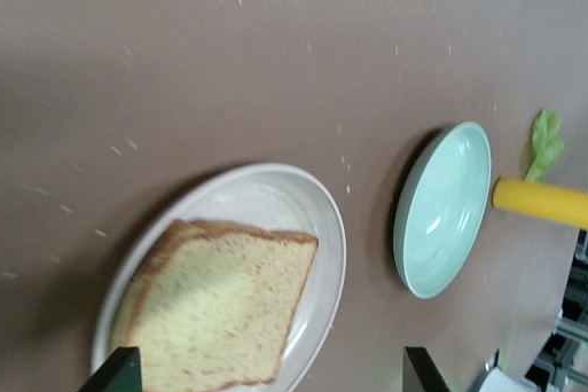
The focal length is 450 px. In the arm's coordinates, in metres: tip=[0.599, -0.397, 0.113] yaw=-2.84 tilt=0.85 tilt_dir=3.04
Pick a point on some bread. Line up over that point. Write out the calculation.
Bread: at (210, 303)
Where the gripper would land: (133, 255)
Offset right in the picture ≈ 0.036 m
Offset up in the picture ≈ -0.044 m
Picture right, in the arm's axes = (cos(yaw), sin(yaw)) = (cos(-2.84), sin(-2.84)) = (-0.955, -0.297)
Picture up, in the arm's axes = (-sin(yaw), cos(yaw)) = (0.297, -0.955)
Move = offset right × picture right + offset up × picture up = 0.036 × (-0.955, -0.297) + (-0.044) × (0.297, -0.955) = (-0.047, 0.031) m
Target = tip + move = (0.599, -0.397) + (-0.047, 0.031) = (0.552, -0.366) m
Length of the move = √((-0.047)² + 0.031²) = 0.056 m
Lined up before the move (within 0.02 m)? 0.056 ≥ 0.02, so no
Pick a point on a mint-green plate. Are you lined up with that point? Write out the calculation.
Mint-green plate: at (441, 205)
Where the gripper would land: (133, 255)
Offset right in the picture ≈ 0.375 m
Offset up in the picture ≈ -0.101 m (as if seen from straight overhead; perspective puts the point's pixel above the landing spot)
Picture right, in the arm's axes = (cos(yaw), sin(yaw)) = (cos(-2.84), sin(-2.84)) = (-0.955, -0.297)
Picture up, in the arm's axes = (-sin(yaw), cos(yaw)) = (0.297, -0.955)
Move = offset right × picture right + offset up × picture up = 0.375 × (-0.955, -0.297) + (-0.101) × (0.297, -0.955) = (-0.388, -0.015) m
Target = tip + move = (0.599, -0.397) + (-0.388, -0.015) = (0.211, -0.412) m
Length of the move = √((-0.388)² + (-0.015)²) = 0.388 m
Lined up (within 0.02 m)? 0.388 ≥ 0.02, so no
